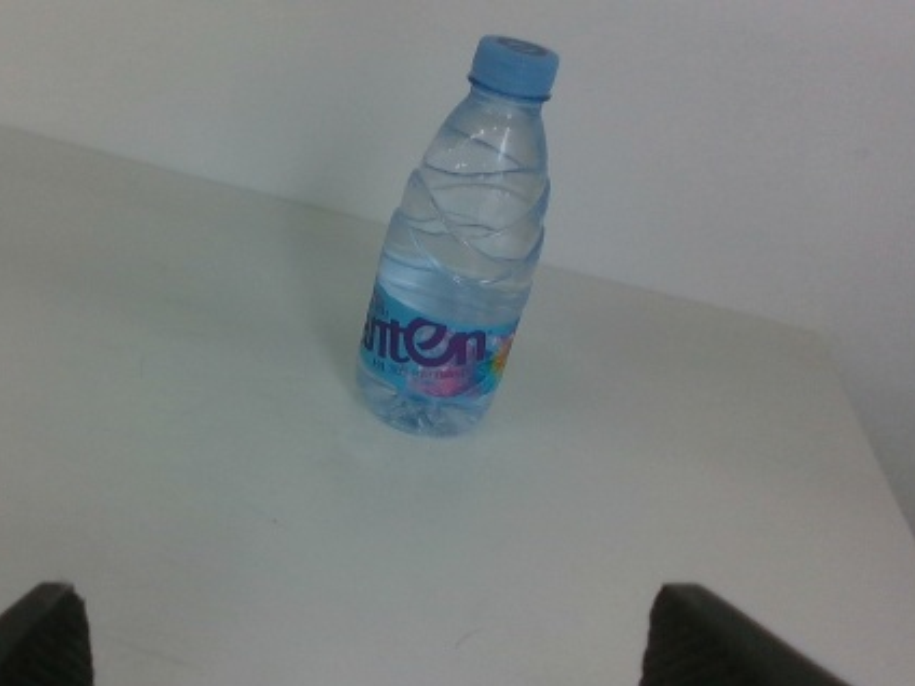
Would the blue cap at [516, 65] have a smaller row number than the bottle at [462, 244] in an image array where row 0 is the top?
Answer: yes
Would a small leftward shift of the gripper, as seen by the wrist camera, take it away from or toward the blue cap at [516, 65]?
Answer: away from
